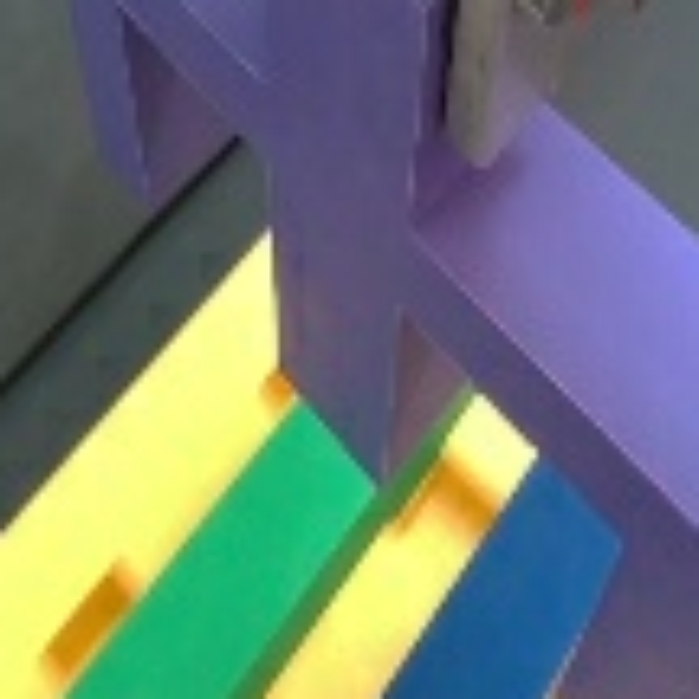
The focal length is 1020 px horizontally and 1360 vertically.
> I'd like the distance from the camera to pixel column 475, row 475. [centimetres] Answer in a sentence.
In camera coordinates, pixel column 475, row 475 has a depth of 37.1 centimetres.
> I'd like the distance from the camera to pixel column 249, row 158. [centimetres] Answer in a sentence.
In camera coordinates, pixel column 249, row 158 has a depth of 50.0 centimetres.
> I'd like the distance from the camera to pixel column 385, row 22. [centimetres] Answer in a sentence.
In camera coordinates, pixel column 385, row 22 has a depth of 13.3 centimetres.
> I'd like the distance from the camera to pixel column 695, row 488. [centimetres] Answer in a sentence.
In camera coordinates, pixel column 695, row 488 has a depth of 14.0 centimetres.
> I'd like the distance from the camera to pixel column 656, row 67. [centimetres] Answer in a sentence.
In camera coordinates, pixel column 656, row 67 has a depth of 52.4 centimetres.
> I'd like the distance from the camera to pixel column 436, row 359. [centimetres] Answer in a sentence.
In camera coordinates, pixel column 436, row 359 has a depth of 19.7 centimetres.
